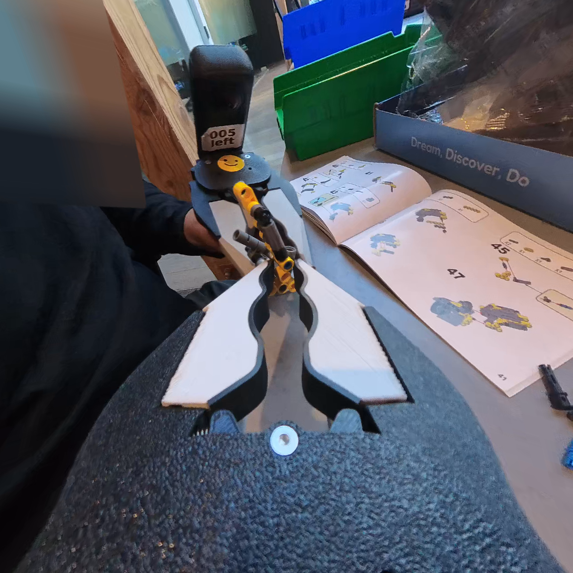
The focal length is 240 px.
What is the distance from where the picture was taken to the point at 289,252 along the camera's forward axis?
13.9cm

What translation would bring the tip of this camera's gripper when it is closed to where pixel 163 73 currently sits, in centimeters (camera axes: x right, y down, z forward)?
(-36.6, -62.1, 56.5)

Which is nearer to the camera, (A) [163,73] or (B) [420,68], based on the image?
(B) [420,68]

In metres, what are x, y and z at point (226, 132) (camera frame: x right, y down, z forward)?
(-0.054, -0.140, 0.219)

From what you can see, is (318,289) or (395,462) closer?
(395,462)

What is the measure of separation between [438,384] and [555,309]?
17.0 centimetres

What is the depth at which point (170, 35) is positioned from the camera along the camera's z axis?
141.78 inches

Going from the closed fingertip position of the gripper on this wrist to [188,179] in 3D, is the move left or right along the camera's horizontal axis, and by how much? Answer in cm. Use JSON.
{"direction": "left", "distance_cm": 33.8}

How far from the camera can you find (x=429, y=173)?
30.8 cm

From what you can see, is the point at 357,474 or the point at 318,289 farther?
the point at 318,289

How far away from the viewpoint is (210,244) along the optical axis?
0.970 feet

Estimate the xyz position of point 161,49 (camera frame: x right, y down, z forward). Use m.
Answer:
(-1.903, -3.595, 3.654)

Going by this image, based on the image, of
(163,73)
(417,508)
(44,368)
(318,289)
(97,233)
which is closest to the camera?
(417,508)

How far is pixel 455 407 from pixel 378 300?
0.496 ft

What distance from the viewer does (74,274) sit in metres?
0.222

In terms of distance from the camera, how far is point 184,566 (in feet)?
0.120

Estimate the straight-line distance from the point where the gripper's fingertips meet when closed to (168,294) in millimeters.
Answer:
235

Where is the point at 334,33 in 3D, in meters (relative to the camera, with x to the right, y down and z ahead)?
(0.119, -0.620, 0.590)

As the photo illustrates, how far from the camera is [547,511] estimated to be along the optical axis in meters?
0.110

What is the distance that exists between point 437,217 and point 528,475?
19.8 centimetres

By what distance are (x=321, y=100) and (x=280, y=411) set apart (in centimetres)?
43.1

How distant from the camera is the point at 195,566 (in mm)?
37

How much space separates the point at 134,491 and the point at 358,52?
0.695m

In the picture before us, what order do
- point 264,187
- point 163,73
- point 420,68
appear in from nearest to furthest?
1. point 264,187
2. point 420,68
3. point 163,73

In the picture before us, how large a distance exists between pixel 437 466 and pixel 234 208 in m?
0.210

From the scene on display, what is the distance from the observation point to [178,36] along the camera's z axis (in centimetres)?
364.2

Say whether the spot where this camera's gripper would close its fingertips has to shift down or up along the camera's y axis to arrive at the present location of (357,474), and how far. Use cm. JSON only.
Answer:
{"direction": "down", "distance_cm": 5.0}
